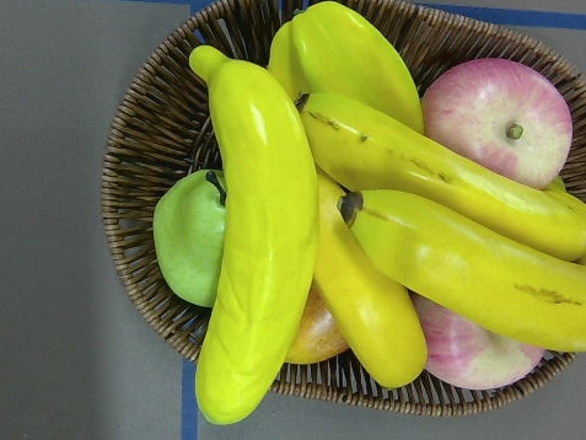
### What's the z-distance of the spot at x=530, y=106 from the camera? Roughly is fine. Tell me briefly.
Its depth is about 29 centimetres.

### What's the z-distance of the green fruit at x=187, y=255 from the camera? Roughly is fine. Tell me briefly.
Its depth is about 28 centimetres.

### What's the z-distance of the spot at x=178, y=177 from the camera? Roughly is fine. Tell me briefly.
Its depth is about 34 centimetres.

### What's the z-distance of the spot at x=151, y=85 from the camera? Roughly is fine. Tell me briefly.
Its depth is about 31 centimetres.

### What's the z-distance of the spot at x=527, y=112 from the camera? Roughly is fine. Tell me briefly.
Its depth is about 29 centimetres.

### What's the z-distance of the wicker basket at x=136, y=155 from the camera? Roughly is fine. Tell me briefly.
Its depth is about 31 centimetres.

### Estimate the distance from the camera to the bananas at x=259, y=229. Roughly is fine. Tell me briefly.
About 24 centimetres from the camera.

